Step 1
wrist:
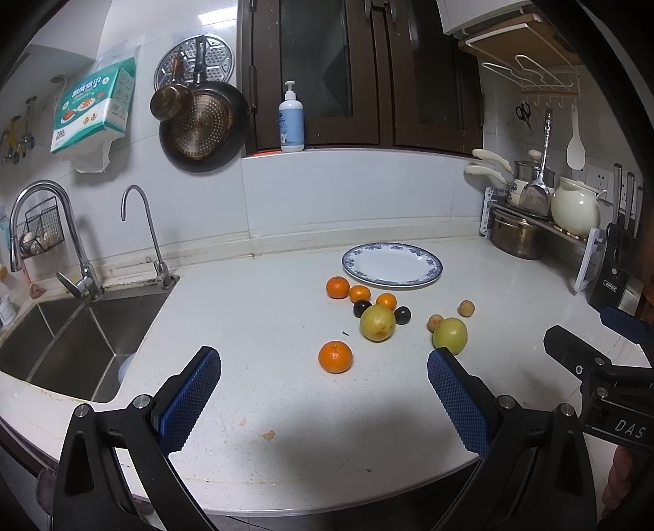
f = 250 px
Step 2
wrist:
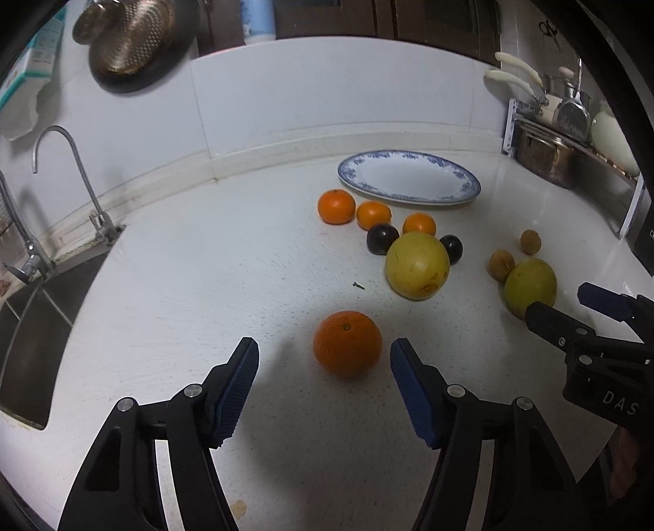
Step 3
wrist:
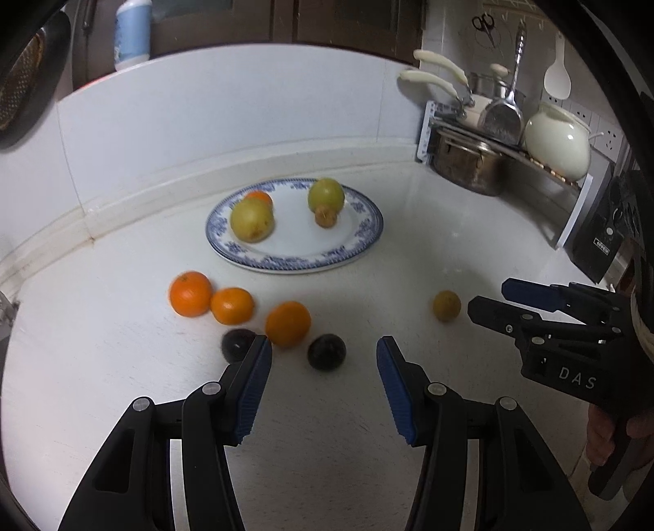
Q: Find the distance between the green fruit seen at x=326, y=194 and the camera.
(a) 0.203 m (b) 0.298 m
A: (b) 0.298 m
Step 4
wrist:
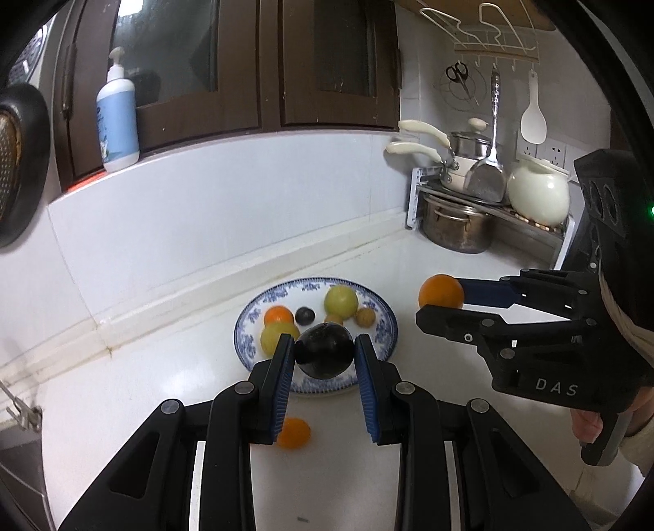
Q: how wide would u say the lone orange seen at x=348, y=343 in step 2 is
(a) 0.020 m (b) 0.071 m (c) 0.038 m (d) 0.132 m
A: (c) 0.038 m
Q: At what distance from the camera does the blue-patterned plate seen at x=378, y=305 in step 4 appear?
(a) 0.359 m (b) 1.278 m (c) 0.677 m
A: (a) 0.359 m
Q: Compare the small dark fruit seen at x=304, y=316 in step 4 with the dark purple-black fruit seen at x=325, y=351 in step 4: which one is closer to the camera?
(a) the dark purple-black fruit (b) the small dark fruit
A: (a) the dark purple-black fruit
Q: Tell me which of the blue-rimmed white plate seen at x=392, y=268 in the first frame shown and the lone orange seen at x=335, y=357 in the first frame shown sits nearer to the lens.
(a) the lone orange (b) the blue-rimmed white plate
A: (a) the lone orange
